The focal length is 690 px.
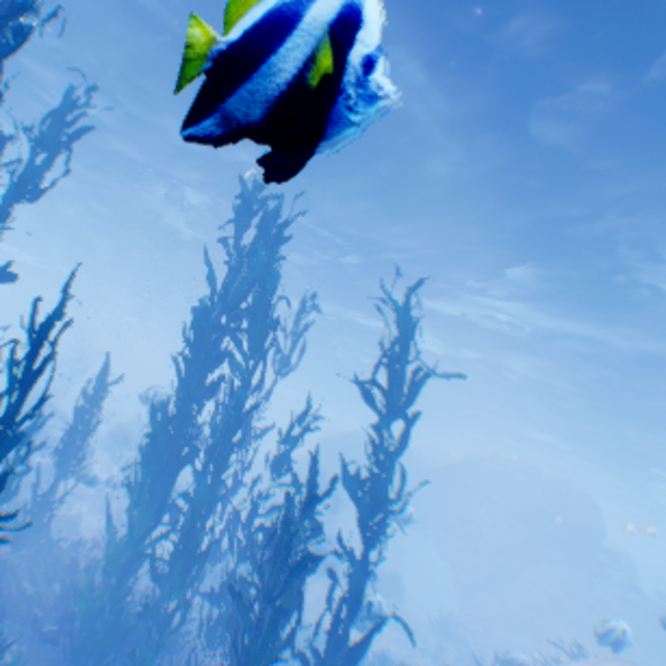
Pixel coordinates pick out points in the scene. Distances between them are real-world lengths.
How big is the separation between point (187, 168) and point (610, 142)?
1313cm

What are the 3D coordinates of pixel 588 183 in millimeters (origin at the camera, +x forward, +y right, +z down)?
(16451, 5625, -3498)

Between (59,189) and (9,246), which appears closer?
(59,189)

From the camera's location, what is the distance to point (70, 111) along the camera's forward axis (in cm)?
996

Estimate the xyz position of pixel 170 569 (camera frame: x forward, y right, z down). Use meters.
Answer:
(9.69, -2.29, 3.17)

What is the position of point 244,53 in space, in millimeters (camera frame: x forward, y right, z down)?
(1403, -191, -598)

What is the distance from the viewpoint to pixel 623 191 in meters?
16.4

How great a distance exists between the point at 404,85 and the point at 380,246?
368 inches

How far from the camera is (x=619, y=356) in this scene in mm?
26834

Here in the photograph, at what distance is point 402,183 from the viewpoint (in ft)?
62.5

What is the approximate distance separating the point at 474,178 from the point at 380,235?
563 cm

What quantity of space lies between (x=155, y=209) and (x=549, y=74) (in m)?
18.4

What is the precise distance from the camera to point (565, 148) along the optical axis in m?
15.4

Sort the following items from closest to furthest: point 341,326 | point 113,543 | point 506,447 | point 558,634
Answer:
1. point 113,543
2. point 558,634
3. point 341,326
4. point 506,447

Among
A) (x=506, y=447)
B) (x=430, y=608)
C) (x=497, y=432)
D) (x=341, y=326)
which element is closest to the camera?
(x=341, y=326)

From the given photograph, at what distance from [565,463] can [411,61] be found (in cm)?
4064

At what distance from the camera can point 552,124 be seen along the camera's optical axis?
1470cm

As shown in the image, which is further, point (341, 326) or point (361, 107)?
point (341, 326)

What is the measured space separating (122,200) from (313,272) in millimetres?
8584

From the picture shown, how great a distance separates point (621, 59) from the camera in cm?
1239

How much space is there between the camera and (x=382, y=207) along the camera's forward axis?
20859 millimetres

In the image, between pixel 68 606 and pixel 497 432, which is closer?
pixel 68 606

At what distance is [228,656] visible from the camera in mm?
8698
